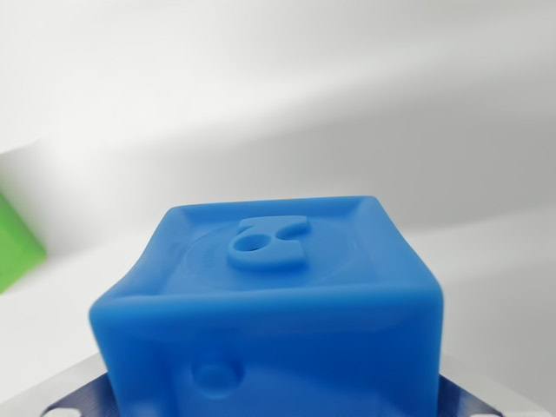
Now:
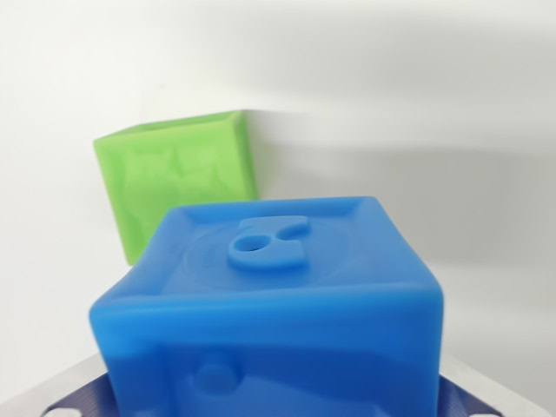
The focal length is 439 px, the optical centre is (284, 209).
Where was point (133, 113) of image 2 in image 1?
out of view
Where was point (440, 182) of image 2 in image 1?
[210, 152]
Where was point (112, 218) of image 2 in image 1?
out of view
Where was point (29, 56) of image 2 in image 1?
out of view
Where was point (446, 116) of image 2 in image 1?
[178, 82]
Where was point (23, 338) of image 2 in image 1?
out of view
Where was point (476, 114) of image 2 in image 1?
[207, 67]
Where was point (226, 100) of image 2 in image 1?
out of view
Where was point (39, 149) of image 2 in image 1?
out of view
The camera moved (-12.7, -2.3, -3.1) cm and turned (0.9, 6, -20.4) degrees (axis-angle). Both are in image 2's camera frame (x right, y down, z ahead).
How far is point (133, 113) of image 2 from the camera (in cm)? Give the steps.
In image 1: out of view, so can't triangulate
Depth by eye ≈ 22.4 cm
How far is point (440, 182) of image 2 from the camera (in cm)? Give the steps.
In image 1: (210, 152)
Lens distortion: small
Without the rotation = (210, 152) rotated by (-0.9, -6, 20.4) degrees = (187, 127)
Shift in x = 187 - 440 = -253 px
Pixels from centre = 187 - 284 = -97 px
Depth = (focal length · move right - pixels from centre · move ahead) / shift = (439 · (-12.7) - (-97) · (-3.1)) / (-253) = (-5575.3 - 300.7) / (-253) = -5876 / (-253) = 23.2 cm
